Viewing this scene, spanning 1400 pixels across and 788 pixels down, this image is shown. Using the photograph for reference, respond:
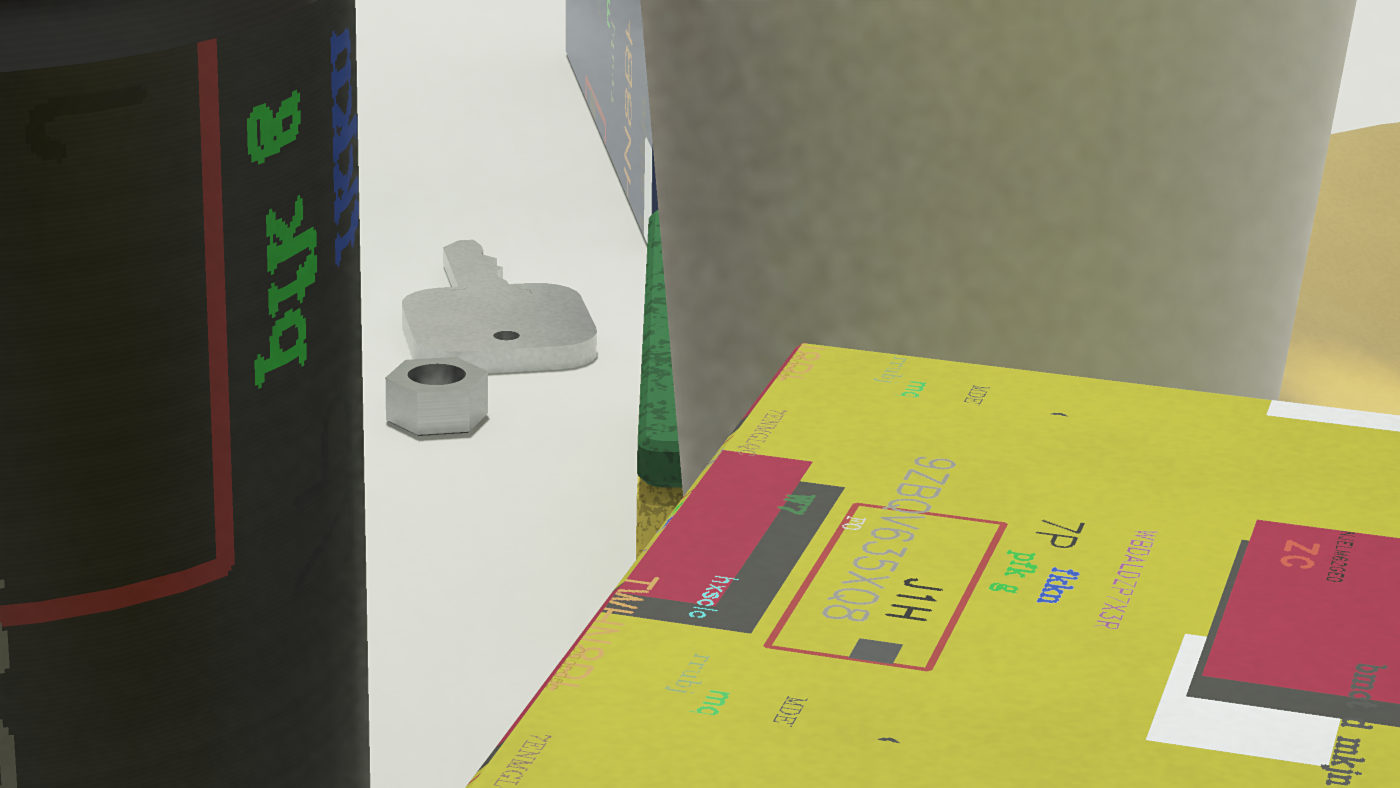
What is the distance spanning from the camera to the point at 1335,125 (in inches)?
24.91

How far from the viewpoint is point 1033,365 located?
1.045 ft

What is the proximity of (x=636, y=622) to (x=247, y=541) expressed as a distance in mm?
80

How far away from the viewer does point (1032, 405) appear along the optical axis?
25.9 centimetres

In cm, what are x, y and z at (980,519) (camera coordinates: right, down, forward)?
(2.0, 0.9, 23.9)

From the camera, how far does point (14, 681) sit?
11.25 inches

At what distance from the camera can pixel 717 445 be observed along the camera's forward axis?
1.113ft

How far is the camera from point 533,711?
211mm

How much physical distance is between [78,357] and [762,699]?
0.09 metres

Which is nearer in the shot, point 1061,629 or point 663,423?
point 1061,629

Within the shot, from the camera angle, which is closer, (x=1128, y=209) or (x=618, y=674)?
(x=618, y=674)

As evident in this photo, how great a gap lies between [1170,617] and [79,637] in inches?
4.06

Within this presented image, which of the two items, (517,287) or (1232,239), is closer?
(1232,239)

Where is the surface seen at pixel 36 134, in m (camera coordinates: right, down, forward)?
(-0.052, -0.020, 0.270)

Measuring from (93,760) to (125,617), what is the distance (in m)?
0.01

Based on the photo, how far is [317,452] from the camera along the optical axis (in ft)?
0.99

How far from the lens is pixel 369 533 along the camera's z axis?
0.46 m
